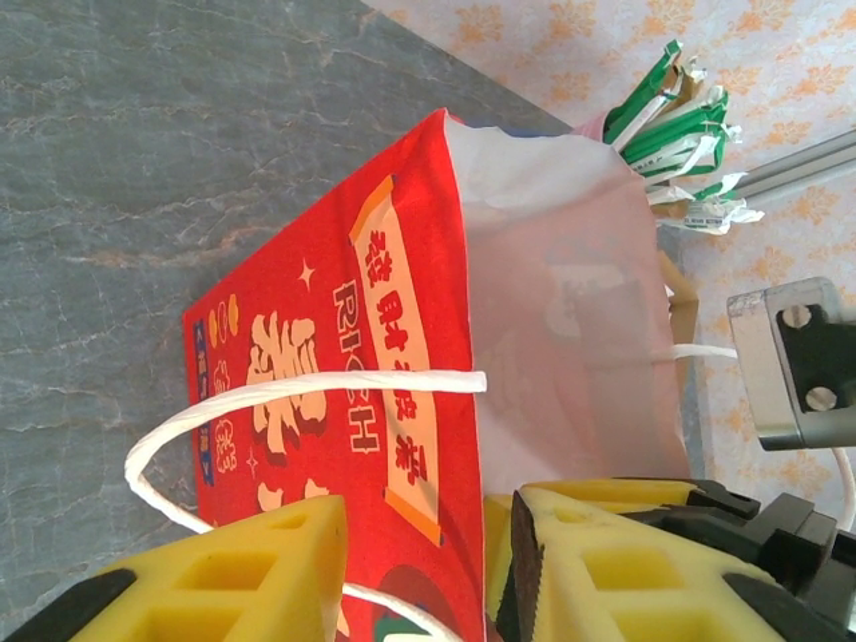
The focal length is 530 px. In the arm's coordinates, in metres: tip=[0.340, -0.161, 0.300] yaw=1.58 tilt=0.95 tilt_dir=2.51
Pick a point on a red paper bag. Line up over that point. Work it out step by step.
Red paper bag: pixel (349, 403)
Spot straight below the gripper: (129, 481)
Error right in the picture ≈ 0.028 m
Error up in the picture ≈ 0.029 m
Picture right, in the arm's axes = (cos(yaw), sin(yaw)) = (cos(1.58), sin(1.58)) = (-0.009, 1.000)
Picture up, in the arm's axes = (-sin(yaw), cos(yaw)) = (-1.000, -0.009)
Move = error right · picture right + error up · picture up = 0.028 · (-0.009, 1.000) + 0.029 · (-1.000, -0.009) = (-0.029, 0.028) m
Goal = tip + move = (0.340, -0.161) + (-0.029, 0.028) = (0.311, -0.133) m
Distance to move = √((-0.029)² + 0.028²) = 0.040 m
Lined up before moving (within 0.02 m)? 0.040 ≥ 0.02, so no
